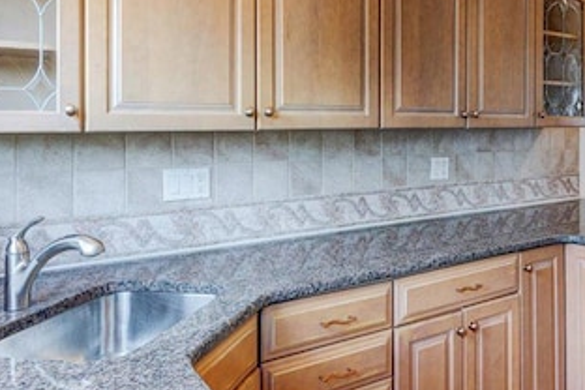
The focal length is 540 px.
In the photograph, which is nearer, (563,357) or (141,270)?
(141,270)

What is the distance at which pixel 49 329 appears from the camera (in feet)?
5.07

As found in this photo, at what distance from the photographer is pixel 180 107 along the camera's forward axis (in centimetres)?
167

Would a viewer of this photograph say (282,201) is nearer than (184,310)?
No

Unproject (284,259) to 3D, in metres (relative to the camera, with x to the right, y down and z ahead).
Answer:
(-0.01, 0.21, 1.90)

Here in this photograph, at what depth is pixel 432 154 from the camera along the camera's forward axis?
8.10 feet

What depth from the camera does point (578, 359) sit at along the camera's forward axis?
2169 mm

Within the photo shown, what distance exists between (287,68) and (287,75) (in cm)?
2

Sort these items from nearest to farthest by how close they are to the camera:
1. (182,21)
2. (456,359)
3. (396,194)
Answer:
(182,21)
(456,359)
(396,194)

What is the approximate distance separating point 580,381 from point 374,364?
1.04 meters

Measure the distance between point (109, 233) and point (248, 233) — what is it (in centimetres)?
46

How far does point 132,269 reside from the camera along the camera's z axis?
184cm

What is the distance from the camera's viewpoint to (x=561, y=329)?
7.13ft

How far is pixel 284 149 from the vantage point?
2.17m

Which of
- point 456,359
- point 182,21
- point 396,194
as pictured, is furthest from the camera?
point 396,194

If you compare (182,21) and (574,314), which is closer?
(182,21)

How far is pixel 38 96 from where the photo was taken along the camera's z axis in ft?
5.04

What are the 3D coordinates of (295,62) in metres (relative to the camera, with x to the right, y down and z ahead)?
(0.02, -0.44, 1.79)

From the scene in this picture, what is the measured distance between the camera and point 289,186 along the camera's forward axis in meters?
2.18

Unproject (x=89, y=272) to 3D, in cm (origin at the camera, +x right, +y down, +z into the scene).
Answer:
(-58, 22, 183)

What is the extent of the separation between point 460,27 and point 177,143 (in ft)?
3.84

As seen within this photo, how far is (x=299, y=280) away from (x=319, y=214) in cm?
60

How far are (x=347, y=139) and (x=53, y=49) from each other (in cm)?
113
